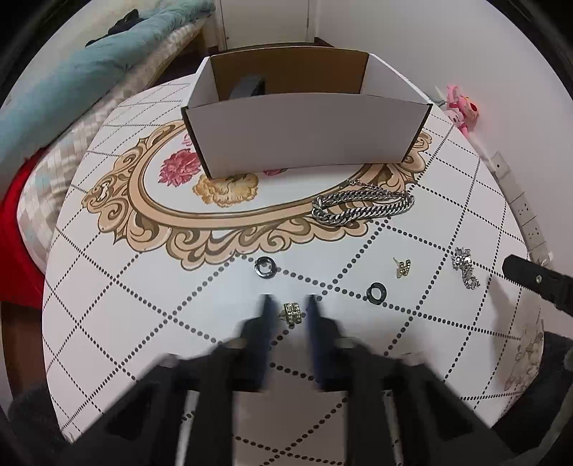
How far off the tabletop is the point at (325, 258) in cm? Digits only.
0
